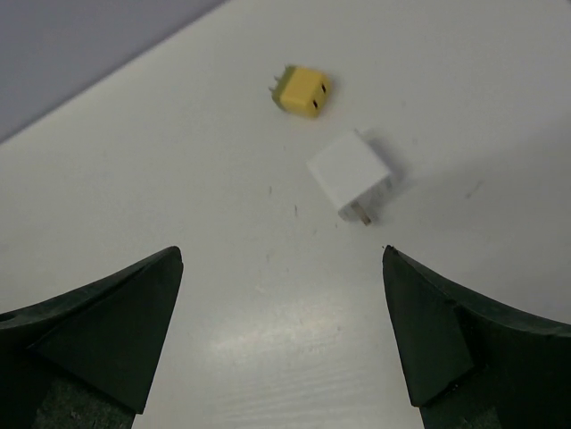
Query: Compute the depth of the small white block near <350, 172> in camera coordinates. Measure in centimetres. Number only.
Result: 28.5
Query: Any idea how far the spot at pixel <526, 44> is from the spot at pixel <334, 96>? Measure in centimetres. Number only.
Result: 16.5
Query: How far are the small white block near <350, 172> and the spot at pixel <12, 159> from each other? Measure in centimetres. Number only.
Result: 59.7
Query: Give the depth of the spot at pixel <132, 120> relative to the camera. Measure in centimetres. Number only.
Result: 47.4
